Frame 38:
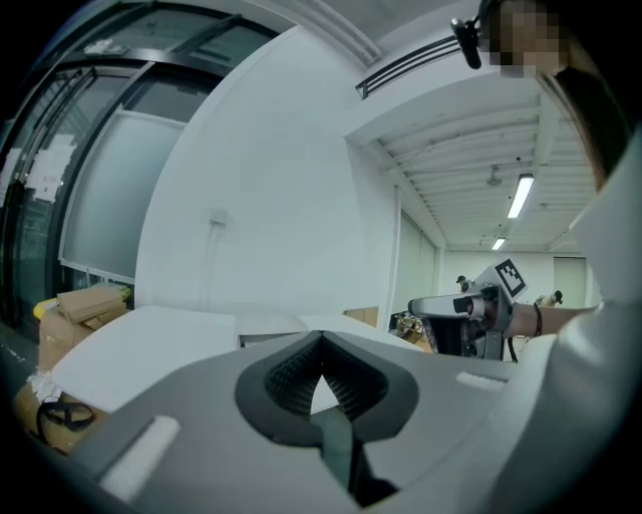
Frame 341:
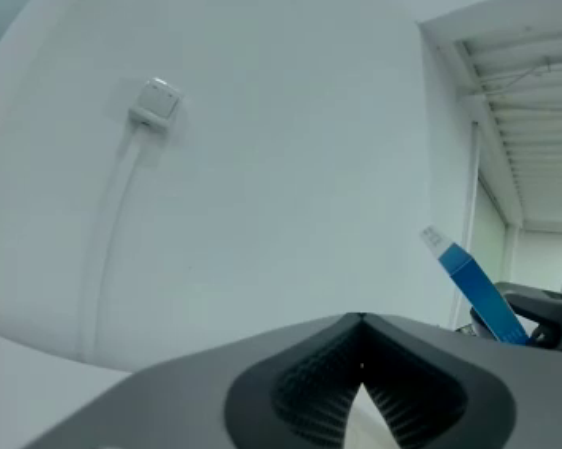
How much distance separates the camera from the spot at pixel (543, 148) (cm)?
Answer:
151.8 cm
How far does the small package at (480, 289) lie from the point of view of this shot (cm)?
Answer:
12.2 cm
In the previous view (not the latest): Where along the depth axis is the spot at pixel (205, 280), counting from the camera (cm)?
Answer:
65.5 cm
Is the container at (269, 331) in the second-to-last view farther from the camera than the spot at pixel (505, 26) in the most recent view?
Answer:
nope
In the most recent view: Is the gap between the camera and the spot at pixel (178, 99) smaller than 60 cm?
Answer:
yep
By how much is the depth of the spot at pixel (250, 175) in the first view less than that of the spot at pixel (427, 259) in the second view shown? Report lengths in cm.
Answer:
33.4 cm
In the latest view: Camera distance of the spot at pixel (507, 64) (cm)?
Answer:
101.3 cm
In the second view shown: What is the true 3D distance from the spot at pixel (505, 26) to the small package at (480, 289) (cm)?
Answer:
149.8 cm
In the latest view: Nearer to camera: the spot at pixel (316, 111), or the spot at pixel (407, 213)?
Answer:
the spot at pixel (316, 111)
